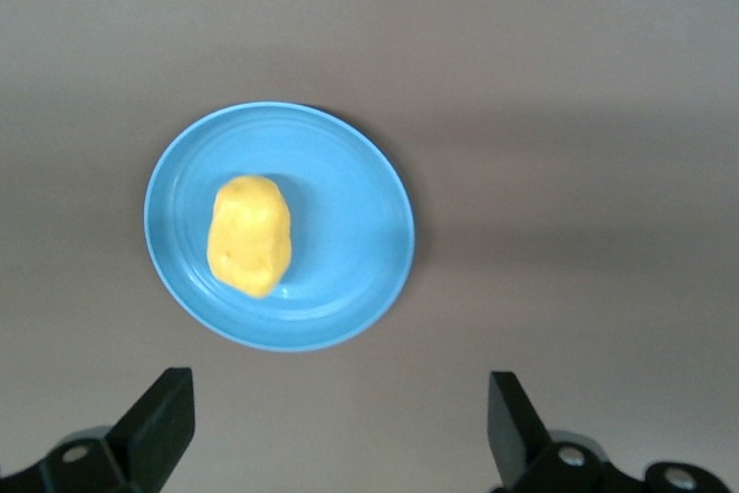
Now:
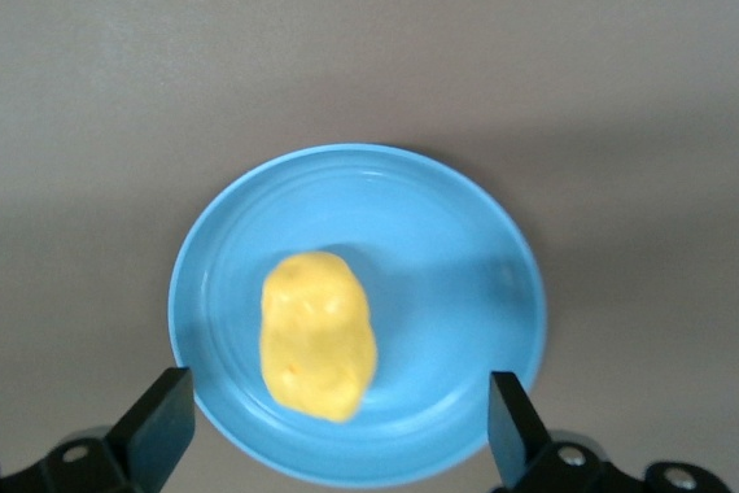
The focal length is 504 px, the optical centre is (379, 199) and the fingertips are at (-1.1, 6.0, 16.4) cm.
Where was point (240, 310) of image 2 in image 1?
[198, 208]
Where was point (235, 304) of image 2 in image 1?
[194, 203]
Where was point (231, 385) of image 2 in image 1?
[182, 261]
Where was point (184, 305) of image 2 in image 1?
[158, 199]
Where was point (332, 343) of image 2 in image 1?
[258, 240]
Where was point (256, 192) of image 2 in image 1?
[221, 126]
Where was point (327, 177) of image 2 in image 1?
[277, 124]
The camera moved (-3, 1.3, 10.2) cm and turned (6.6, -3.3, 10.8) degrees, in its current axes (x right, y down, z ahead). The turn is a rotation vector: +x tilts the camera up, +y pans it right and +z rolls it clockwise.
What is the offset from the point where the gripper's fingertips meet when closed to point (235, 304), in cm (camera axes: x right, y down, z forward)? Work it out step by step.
Same point in image 1: (194, 203)
Lens distortion: small, but the point shifts too little to triangulate reliably
Estimated depth ≈ 27.8 cm
Right of the camera = (x - centre x) × depth / focal length = (235 - 379) × 27.8 / 504 = -7.9 cm
Down from the camera = (y - centre y) × depth / focal length = (304 - 199) × 27.8 / 504 = 5.8 cm
From the fingertips = (right, down, depth) - fingertips = (-7.9, 5.8, 27.8) - (-1.1, 6.0, 16.4) = (-6.8, -0.2, 11.4) cm
If I closed now, would that point be between the fingertips? no
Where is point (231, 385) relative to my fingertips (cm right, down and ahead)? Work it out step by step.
Same point in image 1: (182, 261)
Lens distortion: small
With the camera's turn undone = (182, 261) rotated by (-6.6, 3.3, -10.8) degrees = (231, 353)
Parallax in y = 353 - 385 = -32 px
Pixels from centre = 353 - 199 = 154 px
Depth = (focal length × move down - pixels from centre × move ahead) / parallax = (504 × 1.3 - 154 × 10.2) / (-32) = (655.2 - 1570.8) / (-32) = -915.6 / (-32) = 28.6 cm
Right of the camera ≈ -8.5 cm
Down from the camera ≈ 10.7 cm
From the fingertips = (right, down, depth) - fingertips = (-8.5, 10.7, 28.6) - (-1.1, 6.0, 16.4) = (-7.4, 4.7, 12.2) cm
If I closed now, would that point be between the fingertips? no
